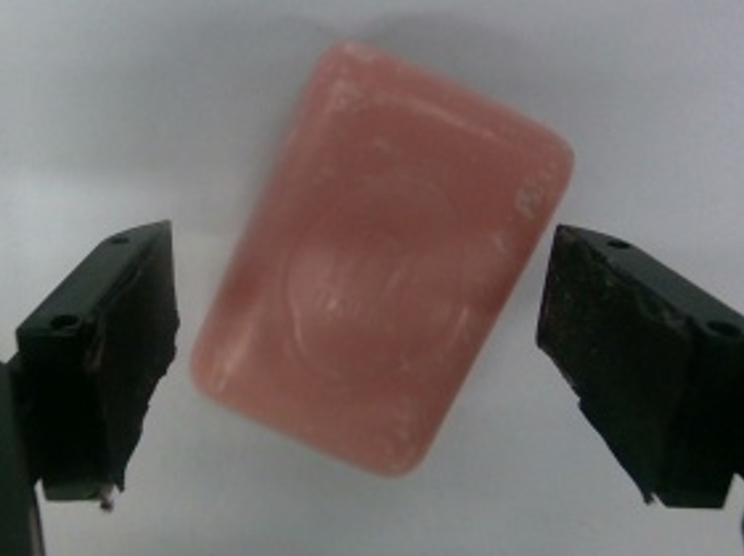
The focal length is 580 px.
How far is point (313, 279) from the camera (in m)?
0.111
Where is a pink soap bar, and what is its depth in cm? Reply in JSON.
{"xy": [417, 186], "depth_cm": 10.6}
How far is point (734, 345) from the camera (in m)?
0.065
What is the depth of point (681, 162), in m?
0.133
